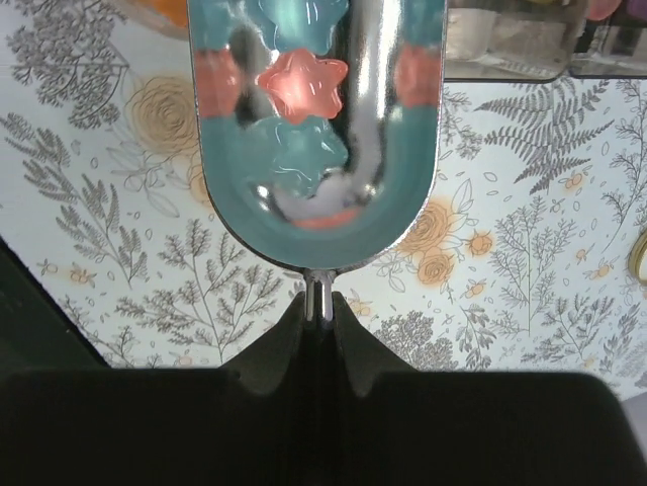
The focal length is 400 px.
### Which of the two, the shiny metal scoop near (318, 132) or point (615, 244), is further from the camera?
Point (615, 244)

### Tell me whether point (270, 59) is closer to the camera than point (141, 223). Yes or no?
Yes

### Let me know how far beyond point (364, 62) point (163, 178) sits along the viewing direction.
Roughly 10.8 centimetres

### Can you tell how far point (164, 84) is from the camera?
Roughly 19.1 centimetres

### Find the depth of point (126, 309).
Roughly 25.2 centimetres

### From point (270, 59), how far is the shiny metal scoop near (318, 132)?
Roughly 2.3 centimetres

### I'm wondering how far point (163, 178) is from point (164, 84).
Roughly 4.9 centimetres

### how far apart point (126, 309) and point (141, 223)
Roughly 6.4 centimetres

